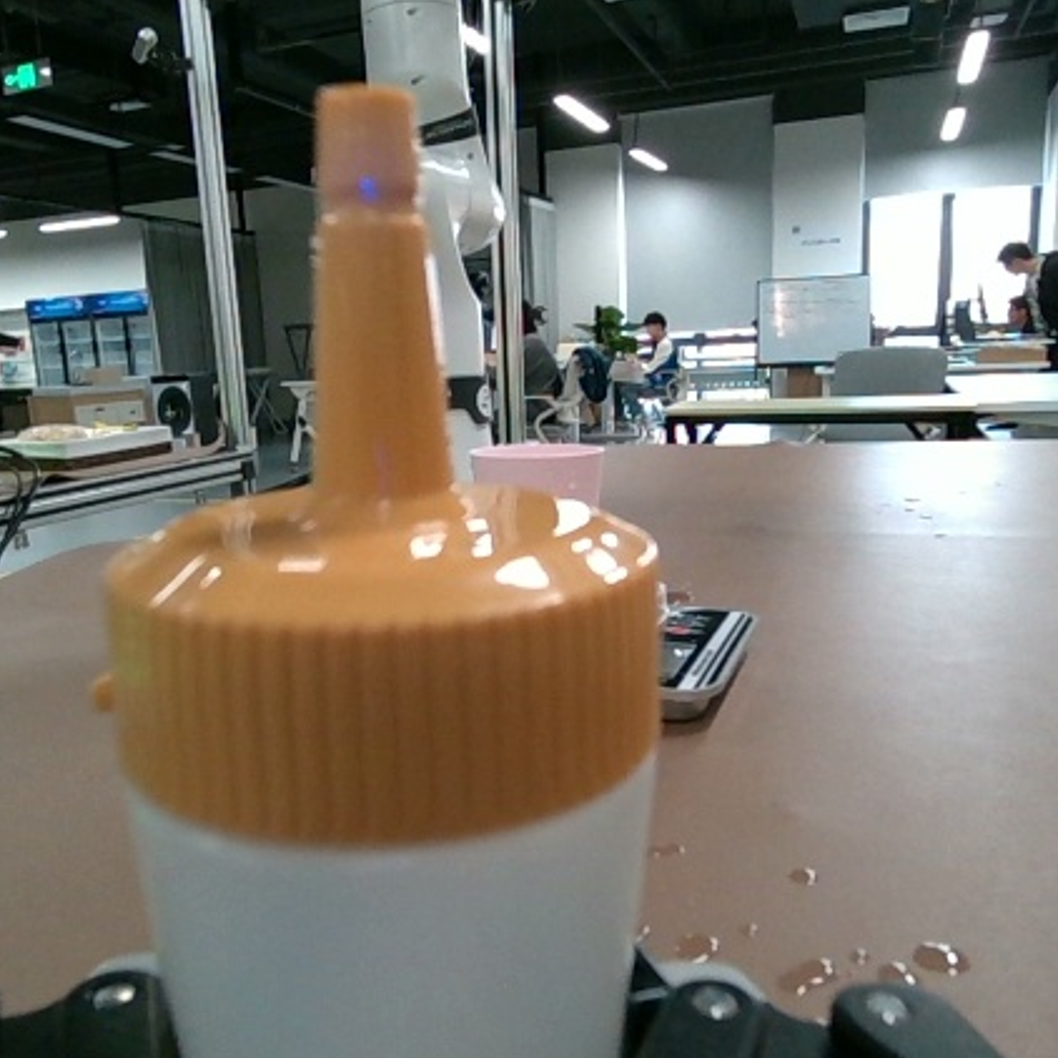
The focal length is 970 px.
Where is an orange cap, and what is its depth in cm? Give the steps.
Position in the image: (382, 653)
Endpoints: (378, 89), (378, 843)
Apparent size = 843 − 89 = 754 px
True size ≈ 6.4 cm
Distance = focal length × true size / apparent size = 970 × 6.4 / 754 = 8.2 cm
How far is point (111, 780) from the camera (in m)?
0.426
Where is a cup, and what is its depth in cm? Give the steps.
Position in the image: (565, 470)
Endpoints: (471, 466), (601, 476)
Apparent size = √((601 − 471)² + (476 − 466)²) = 130 px
True size ≈ 7.1 cm
Distance = focal length × true size / apparent size = 970 × 7.1 / 130 = 53.0 cm
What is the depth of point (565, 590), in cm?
8.2
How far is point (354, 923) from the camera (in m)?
0.080
